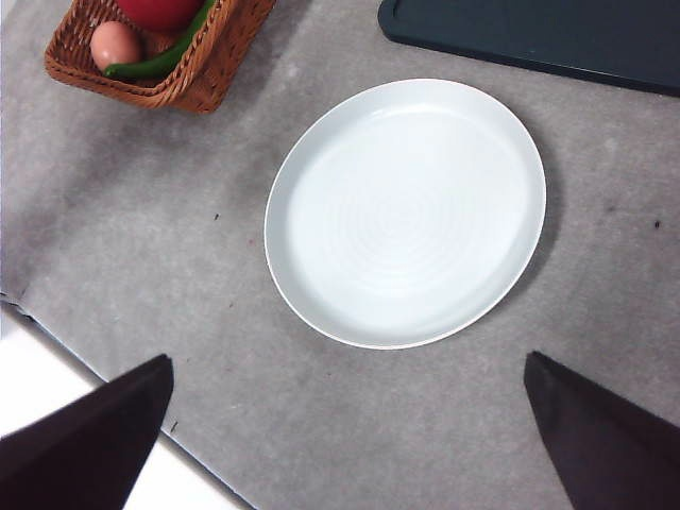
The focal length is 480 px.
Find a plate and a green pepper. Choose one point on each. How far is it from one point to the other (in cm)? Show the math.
Plate: at (403, 213), depth ≈ 32.1 cm
Green pepper: at (165, 58), depth ≈ 40.8 cm
Gap across the image ≈ 23.7 cm
Depth gap = 40.8 - 32.1 = 8.7 cm
Total distance = √(gap across the image² + depth gap²) = √(23.7² + 8.7²) = 25.2 cm
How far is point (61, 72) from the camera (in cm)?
42.4
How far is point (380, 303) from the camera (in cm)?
30.6
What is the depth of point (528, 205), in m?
0.284
